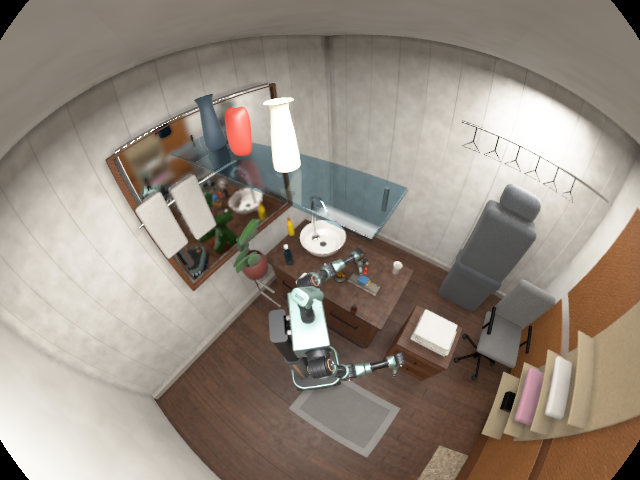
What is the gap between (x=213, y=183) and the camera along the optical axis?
1.59 metres

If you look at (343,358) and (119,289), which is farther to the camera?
(343,358)

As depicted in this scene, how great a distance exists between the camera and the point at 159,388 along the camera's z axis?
5.885ft

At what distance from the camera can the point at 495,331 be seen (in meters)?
1.65

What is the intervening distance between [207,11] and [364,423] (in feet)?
9.56

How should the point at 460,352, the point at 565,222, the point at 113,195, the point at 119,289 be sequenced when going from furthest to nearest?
the point at 460,352
the point at 565,222
the point at 119,289
the point at 113,195

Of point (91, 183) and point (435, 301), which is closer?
point (91, 183)

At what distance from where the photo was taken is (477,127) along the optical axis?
1.50 meters

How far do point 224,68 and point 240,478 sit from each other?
3.62m

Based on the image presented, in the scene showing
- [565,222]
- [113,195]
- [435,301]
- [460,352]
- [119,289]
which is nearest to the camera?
[113,195]

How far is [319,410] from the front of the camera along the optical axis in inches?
71.41

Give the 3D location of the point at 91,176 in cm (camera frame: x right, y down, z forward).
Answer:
(-136.0, -37.8, 82.4)

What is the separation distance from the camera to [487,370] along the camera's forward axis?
6.053ft

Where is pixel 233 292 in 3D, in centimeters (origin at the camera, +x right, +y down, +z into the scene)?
(-99.3, 60.2, 243.5)

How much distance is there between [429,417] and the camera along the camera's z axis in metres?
1.64

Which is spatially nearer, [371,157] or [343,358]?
[343,358]

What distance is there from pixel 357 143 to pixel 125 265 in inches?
106.16

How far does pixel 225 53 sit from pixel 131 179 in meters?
1.10

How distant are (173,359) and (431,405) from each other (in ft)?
9.28

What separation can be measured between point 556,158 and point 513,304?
56.61 inches

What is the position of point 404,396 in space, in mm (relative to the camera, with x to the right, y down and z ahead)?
(870, 1611, 1844)

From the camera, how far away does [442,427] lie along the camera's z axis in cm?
152.7

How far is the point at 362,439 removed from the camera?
1.57 metres
